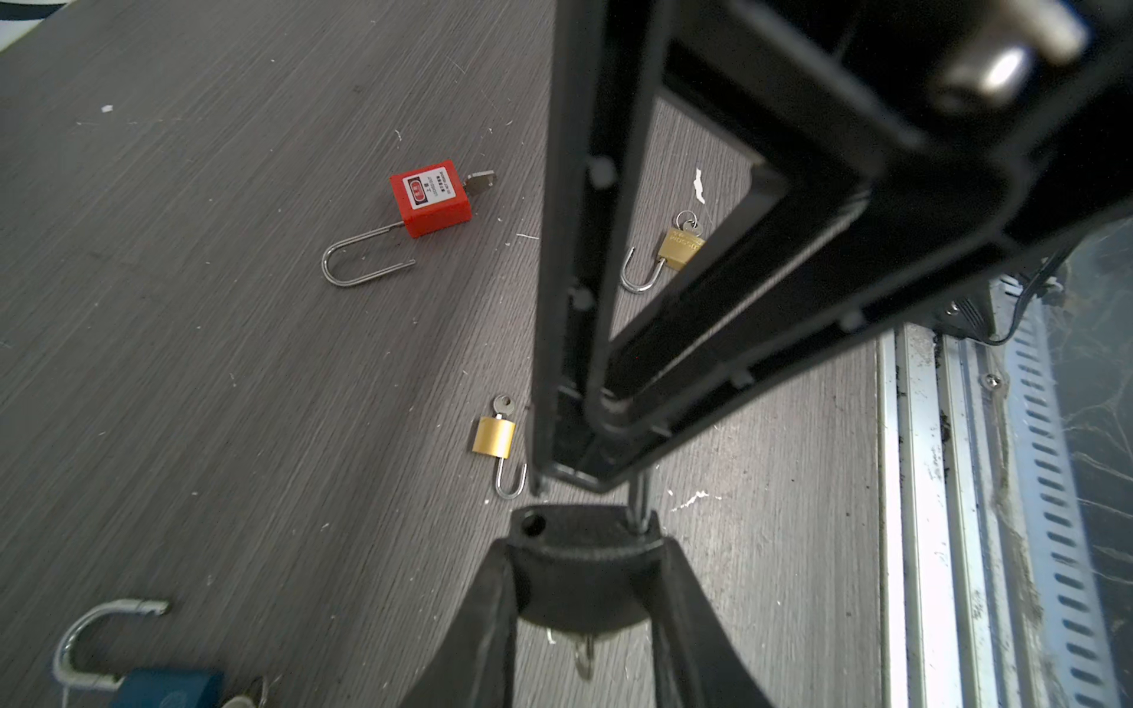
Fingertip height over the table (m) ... 0.137
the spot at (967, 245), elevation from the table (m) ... 0.211
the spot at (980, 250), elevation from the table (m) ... 0.210
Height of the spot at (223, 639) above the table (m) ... 0.000
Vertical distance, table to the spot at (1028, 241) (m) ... 0.213
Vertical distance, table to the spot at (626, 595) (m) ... 0.148
